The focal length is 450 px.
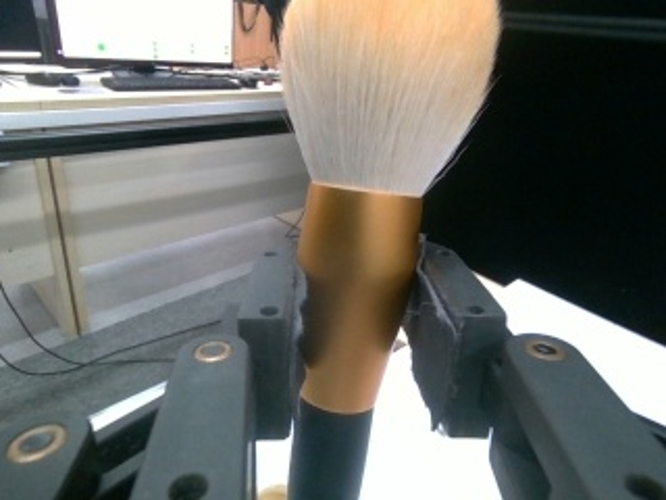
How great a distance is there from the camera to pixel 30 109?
1016mm

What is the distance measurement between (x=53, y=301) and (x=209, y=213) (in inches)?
21.97

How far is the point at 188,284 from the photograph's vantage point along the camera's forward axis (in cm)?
170.1

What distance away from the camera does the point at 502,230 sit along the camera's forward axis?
119.5 centimetres

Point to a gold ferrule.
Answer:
(359,282)

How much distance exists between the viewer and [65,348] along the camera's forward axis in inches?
51.94

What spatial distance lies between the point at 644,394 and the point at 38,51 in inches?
67.59

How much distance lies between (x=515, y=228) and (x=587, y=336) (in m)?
0.667

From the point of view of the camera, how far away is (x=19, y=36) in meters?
1.315

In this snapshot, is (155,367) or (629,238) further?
(155,367)

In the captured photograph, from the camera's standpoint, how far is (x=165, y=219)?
1436mm

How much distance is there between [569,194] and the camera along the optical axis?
1.039 meters

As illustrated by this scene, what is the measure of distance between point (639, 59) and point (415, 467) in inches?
35.72

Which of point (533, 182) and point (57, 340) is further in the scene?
point (57, 340)

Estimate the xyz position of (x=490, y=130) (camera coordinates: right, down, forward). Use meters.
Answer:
(0.397, -0.304, 1.164)

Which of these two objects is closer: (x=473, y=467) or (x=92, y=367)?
(x=473, y=467)

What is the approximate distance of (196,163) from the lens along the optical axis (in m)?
1.439

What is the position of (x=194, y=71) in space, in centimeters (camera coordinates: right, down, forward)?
(-52.2, -66.9, 166.0)
